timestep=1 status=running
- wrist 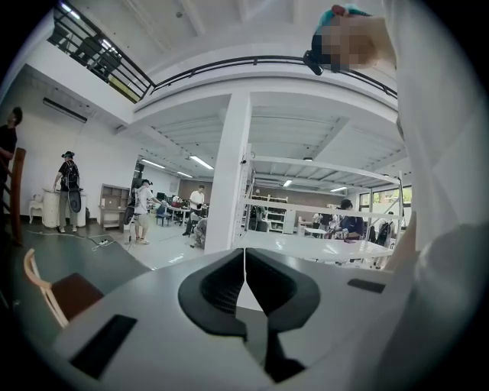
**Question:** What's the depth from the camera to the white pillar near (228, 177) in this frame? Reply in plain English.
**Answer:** Close to 1.00 meters.

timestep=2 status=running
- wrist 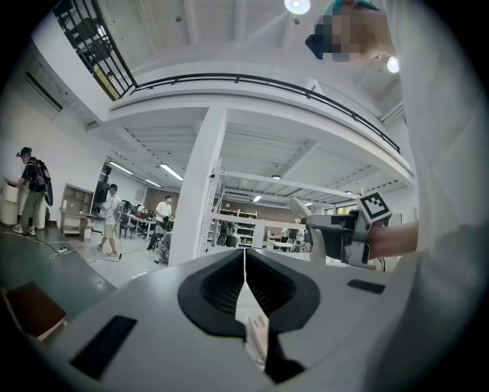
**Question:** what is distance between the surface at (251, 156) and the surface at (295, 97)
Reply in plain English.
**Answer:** Just about 1.58 meters.

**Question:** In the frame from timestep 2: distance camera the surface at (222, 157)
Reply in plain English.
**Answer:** Depth: 2.83 meters.

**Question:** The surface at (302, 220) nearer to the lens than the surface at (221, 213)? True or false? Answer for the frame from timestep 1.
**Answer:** false

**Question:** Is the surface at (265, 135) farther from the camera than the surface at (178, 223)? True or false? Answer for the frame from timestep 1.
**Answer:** false

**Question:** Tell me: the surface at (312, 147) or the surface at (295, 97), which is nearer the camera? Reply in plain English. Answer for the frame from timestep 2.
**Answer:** Going with the surface at (295, 97).

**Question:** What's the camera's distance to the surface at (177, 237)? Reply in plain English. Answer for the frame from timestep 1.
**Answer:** Maybe 3.27 meters.

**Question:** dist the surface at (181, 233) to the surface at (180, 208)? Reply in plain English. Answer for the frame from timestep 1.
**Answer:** Straight line: 1.12 meters.

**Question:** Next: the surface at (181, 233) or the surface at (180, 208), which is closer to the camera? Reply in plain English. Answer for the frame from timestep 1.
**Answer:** That would be the surface at (181, 233).

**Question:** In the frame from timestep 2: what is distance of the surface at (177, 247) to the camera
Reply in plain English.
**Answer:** About 0.84 meters from the camera.

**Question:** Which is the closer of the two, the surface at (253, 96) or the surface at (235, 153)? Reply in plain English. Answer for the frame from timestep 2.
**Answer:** the surface at (253, 96)

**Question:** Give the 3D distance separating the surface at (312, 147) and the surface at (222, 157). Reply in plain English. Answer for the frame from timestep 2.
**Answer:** It comes to 2.04 meters.

